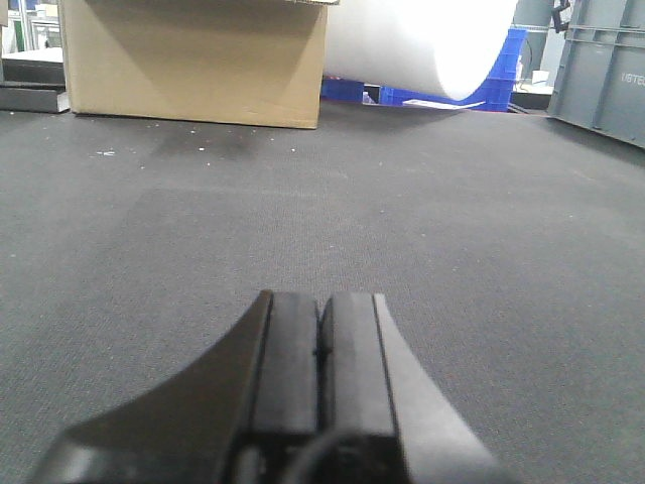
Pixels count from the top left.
Prompt: What's the camera depth reading for the point at x=355, y=149?
Response: 84.8 centimetres

Prompt: Straight-line distance, the point at x=38, y=292 to the point at x=497, y=362?
Response: 32.9 centimetres

Prompt: The point at x=497, y=362 or the point at x=467, y=129: which one is farther away from the camera?
Response: The point at x=467, y=129

Prompt: Which sits in front relative to the camera, the point at x=474, y=61 or the point at x=351, y=424?
Response: The point at x=351, y=424

Prompt: What's the depth to the point at x=38, y=292?
Response: 36.8 centimetres

